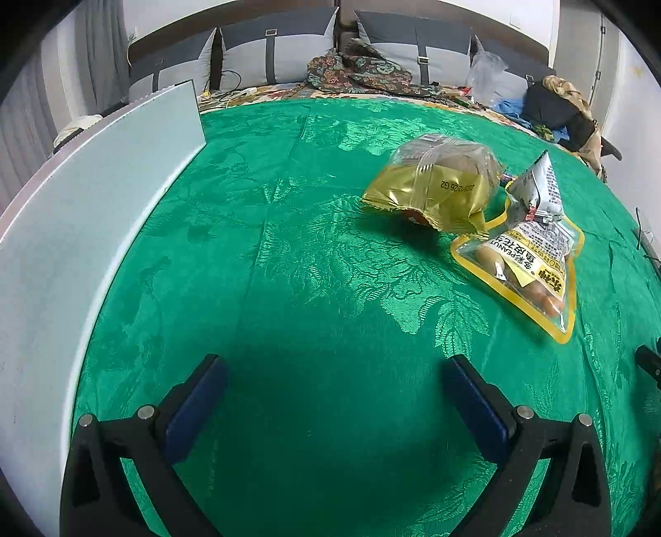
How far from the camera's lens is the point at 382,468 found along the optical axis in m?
0.085

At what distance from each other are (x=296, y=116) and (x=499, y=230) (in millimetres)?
321

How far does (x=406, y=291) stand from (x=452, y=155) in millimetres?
86

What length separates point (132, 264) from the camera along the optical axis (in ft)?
0.499

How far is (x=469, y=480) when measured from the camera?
0.077 m

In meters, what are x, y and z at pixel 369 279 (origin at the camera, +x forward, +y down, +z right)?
(0.142, -0.003, 0.020)

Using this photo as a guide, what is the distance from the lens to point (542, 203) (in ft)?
0.439

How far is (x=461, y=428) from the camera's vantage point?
0.092 metres

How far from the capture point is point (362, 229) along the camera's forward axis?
166 mm

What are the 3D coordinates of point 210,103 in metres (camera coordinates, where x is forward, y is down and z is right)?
(0.724, -0.701, -0.478)

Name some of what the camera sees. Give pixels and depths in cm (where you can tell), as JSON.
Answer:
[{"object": "gold bag", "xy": [433, 185], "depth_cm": 12.4}, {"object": "yellow-edged peanut bag", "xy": [533, 273], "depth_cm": 11.8}, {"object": "clear plastic bag", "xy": [487, 74]}, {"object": "white board", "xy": [83, 198]}, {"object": "cloth stand grey cushions", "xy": [289, 49]}, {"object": "white triangular packet", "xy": [540, 185], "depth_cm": 13.3}]

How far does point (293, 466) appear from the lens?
0.281ft

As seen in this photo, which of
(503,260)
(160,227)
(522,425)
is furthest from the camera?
(160,227)

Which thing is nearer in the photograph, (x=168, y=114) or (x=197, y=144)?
(x=168, y=114)

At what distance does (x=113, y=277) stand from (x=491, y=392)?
9.47 inches

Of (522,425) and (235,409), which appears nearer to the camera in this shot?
(522,425)

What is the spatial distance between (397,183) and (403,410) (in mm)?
117

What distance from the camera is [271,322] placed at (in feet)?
0.415
